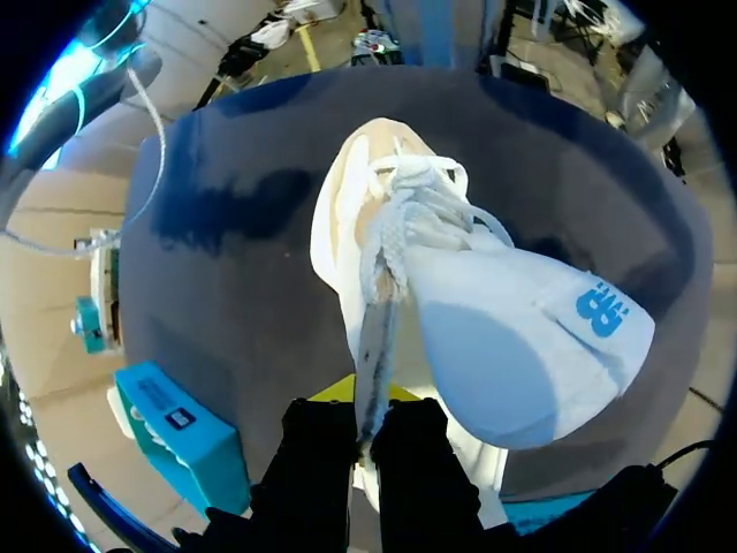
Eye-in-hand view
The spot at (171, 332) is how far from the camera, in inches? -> around 15.6 inches
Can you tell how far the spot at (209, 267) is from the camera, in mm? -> around 345 millimeters
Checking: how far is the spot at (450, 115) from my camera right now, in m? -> around 0.234 meters
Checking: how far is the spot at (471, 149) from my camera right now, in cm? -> around 23.2 centimeters
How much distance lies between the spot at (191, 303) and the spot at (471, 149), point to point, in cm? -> around 50.1 centimeters
